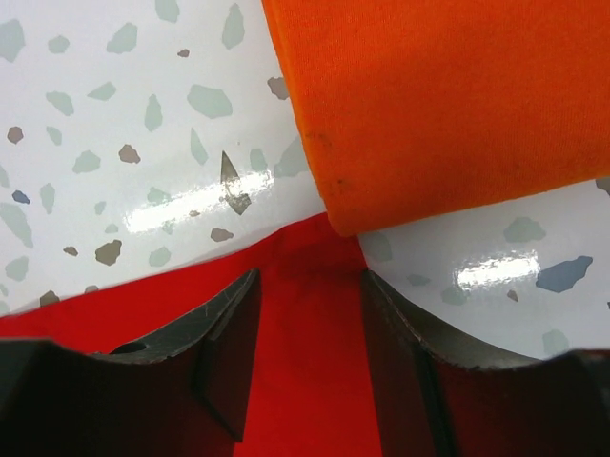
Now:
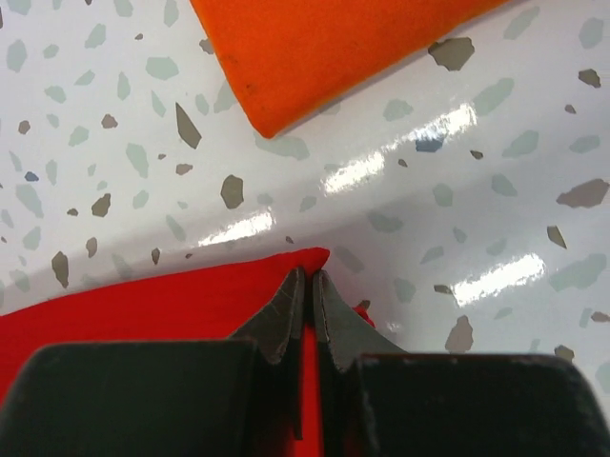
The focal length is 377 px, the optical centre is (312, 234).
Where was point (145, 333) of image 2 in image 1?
hidden
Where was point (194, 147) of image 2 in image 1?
[239, 212]
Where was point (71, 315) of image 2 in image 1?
hidden
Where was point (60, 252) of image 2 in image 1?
[51, 292]
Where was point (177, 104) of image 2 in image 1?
[224, 153]
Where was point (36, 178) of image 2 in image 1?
[27, 200]
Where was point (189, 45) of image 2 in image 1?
[252, 80]
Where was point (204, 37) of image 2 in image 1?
[276, 76]
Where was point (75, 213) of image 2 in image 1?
[74, 253]
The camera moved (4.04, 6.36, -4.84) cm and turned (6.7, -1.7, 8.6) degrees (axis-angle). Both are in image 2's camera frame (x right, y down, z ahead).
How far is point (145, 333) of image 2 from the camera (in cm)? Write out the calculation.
In image 1: hidden, so can't triangulate
Depth by eye ≈ 23.8 cm
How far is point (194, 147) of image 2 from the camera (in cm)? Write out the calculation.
In image 1: (239, 212)
Lens distortion: small
With the camera's turn undone = (239, 212) rotated by (-6.7, 1.7, -8.6) degrees = (251, 266)
Parallax in y = 266 − 147 = 119 px
Pixels from centre = 266 − 234 = 32 px
Depth = (focal length × move down − pixels from centre × move ahead) / parallax = (377 × 6.36 − 32 × (-4.84)) / 119 = (2397.72 − (-154.88)) / 119 = 2552.6 / 119 = 21.5 cm
